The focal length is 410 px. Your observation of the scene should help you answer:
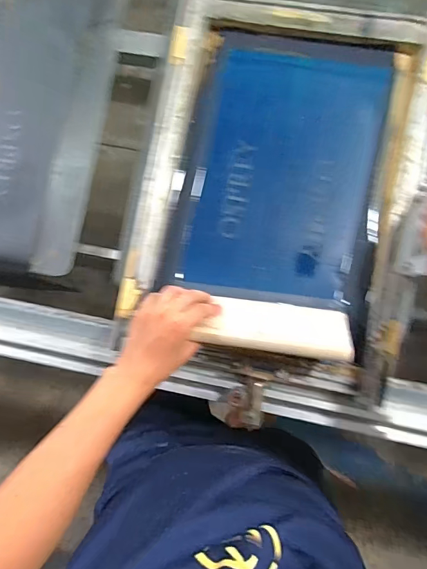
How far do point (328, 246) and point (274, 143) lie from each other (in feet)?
0.572

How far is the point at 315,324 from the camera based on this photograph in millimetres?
544

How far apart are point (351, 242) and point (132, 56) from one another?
44.6cm

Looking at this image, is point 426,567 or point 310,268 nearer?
point 310,268

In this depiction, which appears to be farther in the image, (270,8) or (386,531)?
(386,531)

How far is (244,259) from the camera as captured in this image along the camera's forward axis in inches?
25.09

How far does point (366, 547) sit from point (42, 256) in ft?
4.193

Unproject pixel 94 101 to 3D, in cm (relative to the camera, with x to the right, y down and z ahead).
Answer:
(-18.5, -28.4, 64.6)

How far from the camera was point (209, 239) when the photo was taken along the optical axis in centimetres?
63.6

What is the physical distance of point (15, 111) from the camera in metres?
0.671

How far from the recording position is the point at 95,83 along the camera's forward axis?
2.122ft

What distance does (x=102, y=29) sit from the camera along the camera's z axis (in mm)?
658

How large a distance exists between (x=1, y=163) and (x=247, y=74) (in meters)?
0.415

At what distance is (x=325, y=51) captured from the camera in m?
0.607

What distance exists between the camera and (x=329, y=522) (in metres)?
0.363

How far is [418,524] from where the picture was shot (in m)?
1.136

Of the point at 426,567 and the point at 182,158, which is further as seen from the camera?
the point at 426,567

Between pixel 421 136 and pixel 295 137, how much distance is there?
172 millimetres

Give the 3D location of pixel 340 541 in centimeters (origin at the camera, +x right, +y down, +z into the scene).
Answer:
(11.1, 22.5, 35.1)

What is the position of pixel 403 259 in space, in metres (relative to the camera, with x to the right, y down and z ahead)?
(0.260, -0.034, 0.562)

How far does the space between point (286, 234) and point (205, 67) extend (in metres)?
0.277
